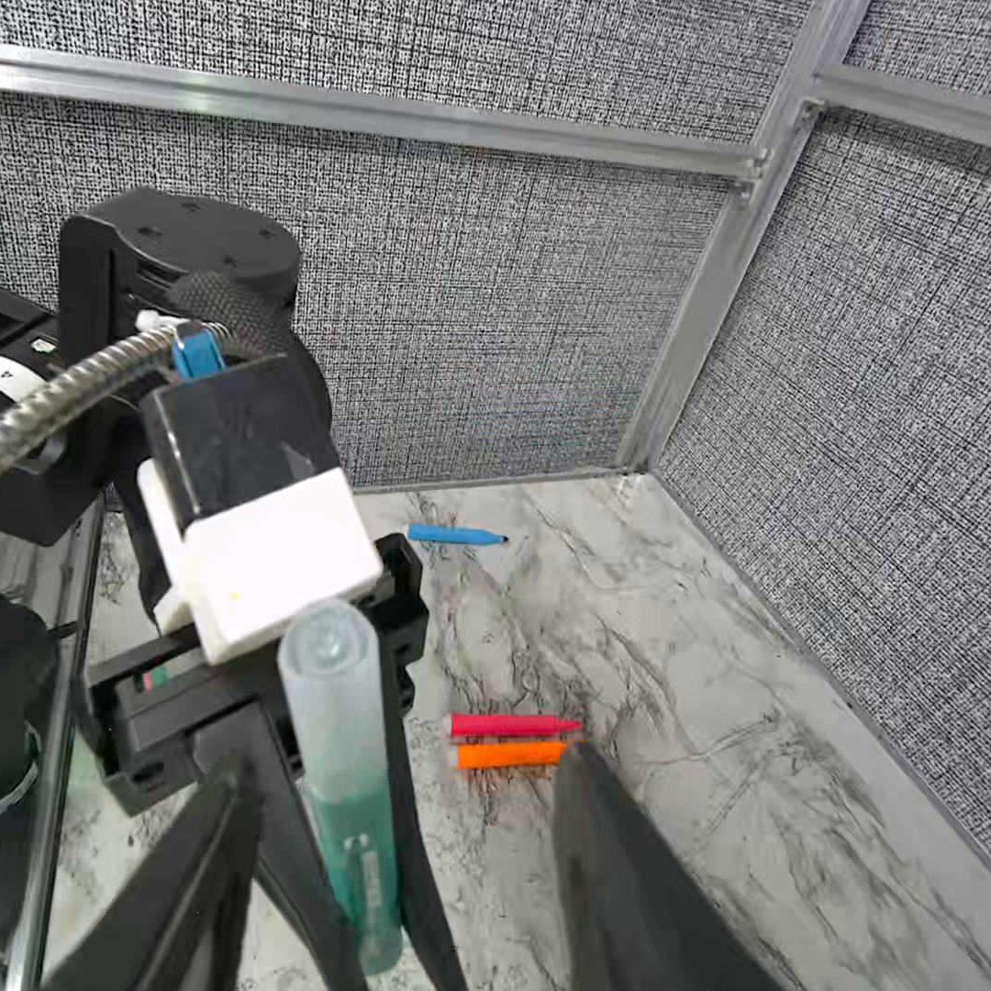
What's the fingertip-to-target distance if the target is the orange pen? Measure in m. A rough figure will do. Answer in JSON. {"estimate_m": 0.45}
